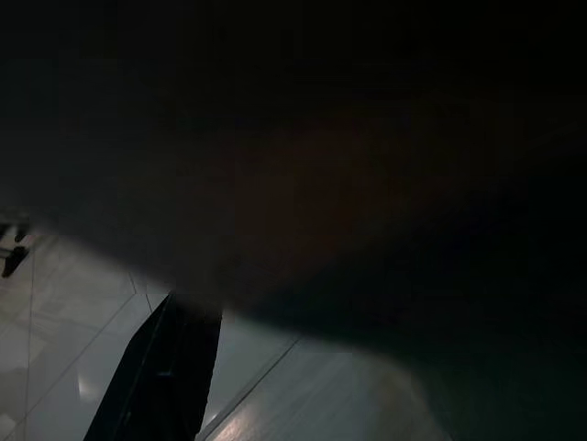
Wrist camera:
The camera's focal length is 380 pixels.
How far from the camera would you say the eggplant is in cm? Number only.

No eggplant visible

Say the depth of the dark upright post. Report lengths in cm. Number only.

7.6

